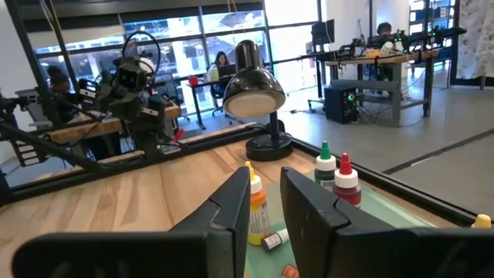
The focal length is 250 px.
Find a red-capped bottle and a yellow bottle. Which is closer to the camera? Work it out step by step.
Red-capped bottle: at (347, 189), depth ≈ 30.7 cm
Yellow bottle: at (259, 218), depth ≈ 34.0 cm
Comparison: 30.7 < 34.0
Closer: red-capped bottle
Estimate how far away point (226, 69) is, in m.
3.525
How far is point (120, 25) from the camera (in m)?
3.658
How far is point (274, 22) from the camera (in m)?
4.411
